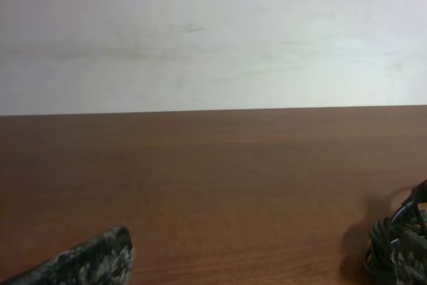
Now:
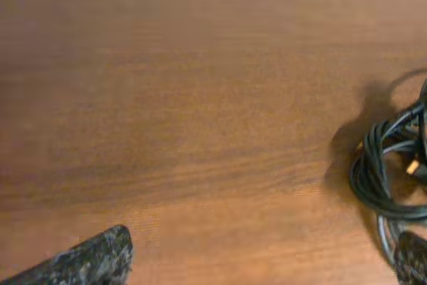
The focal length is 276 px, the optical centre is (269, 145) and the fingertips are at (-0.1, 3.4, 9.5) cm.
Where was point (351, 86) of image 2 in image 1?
[352, 199]
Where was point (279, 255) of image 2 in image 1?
out of view
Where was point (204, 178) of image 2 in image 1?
[224, 269]
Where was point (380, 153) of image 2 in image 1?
[388, 241]
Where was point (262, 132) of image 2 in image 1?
[277, 233]
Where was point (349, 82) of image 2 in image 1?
[350, 197]
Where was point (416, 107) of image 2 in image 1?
[409, 202]
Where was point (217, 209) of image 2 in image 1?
out of view
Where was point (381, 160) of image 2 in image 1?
[389, 244]
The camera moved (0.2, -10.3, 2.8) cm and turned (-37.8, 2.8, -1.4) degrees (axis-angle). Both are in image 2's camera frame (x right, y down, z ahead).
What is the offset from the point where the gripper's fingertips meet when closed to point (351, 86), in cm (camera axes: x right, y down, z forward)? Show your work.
In image 1: (352, 199)
Lens distortion: small
Corrected for the turn = (352, 199) rotated by (37.8, -2.8, 1.4) degrees = (345, 9)
Shift in y = 9 − 86 = -77 px
Pixels from centre = 9 − 145 = -136 px
Depth = (focal length × move down − pixels from centre × move ahead) ÷ shift = (276 × (-10.3) − (-136) × 2.8) ÷ (-77) = (-2842.8 − (-380.8)) ÷ (-77) = -2462 ÷ (-77) = 32.0 cm
Right of the camera = (x − centre x) × depth ÷ focal length = (351 − 269) × 32.0 ÷ 276 = 9.5 cm
Down from the camera = (y − centre y) × depth ÷ focal length = (86 − 145) × 32.0 ÷ 276 = -6.8 cm
Offset = (right, down, depth) − fingertips = (9.5, -6.8, 32.0) − (-0.1, 3.4, 9.5) = (9.6, -10.2, 22.5) cm
Is that point where the fingertips would close? no
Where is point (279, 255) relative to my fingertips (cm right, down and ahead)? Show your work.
In image 1: out of view, so can't triangulate
Depth by eye ≈ 24.3 cm
Right of the camera = (x − centre x) × depth ÷ focal length = (279 − 269) × 24.3 ÷ 276 = 0.9 cm
Down from the camera = (y − centre y) × depth ÷ focal length = (255 − 145) × 24.3 ÷ 276 = 9.7 cm
Offset = (right, down, depth) − fingertips = (0.9, 9.7, 24.3) − (-0.1, 3.4, 9.5) = (1.0, 6.3, 14.8) cm
Is that point where the fingertips would close? no
